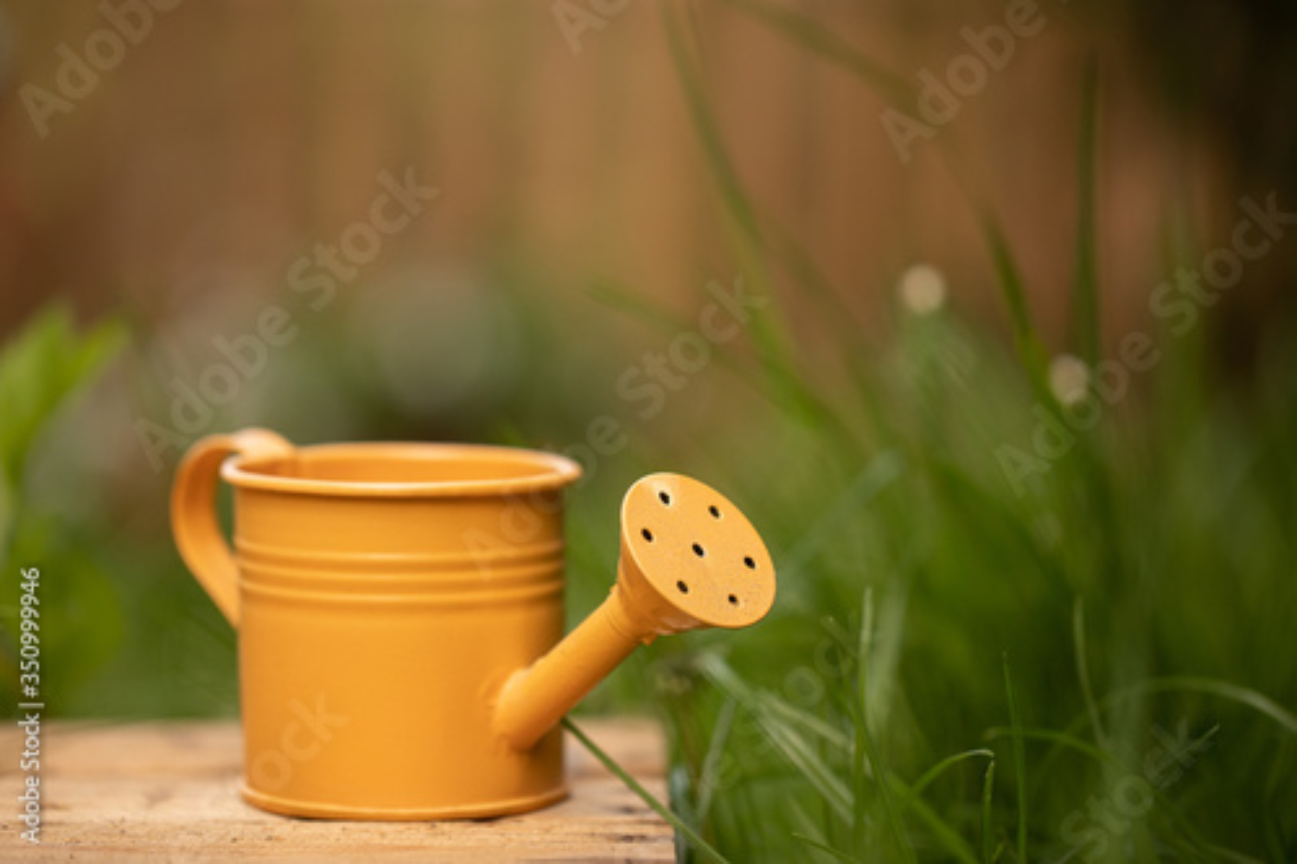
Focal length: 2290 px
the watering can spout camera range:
44.0 centimetres
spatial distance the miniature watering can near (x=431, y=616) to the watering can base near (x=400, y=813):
4.1 centimetres
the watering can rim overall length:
7.8 centimetres
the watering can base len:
6.6 centimetres
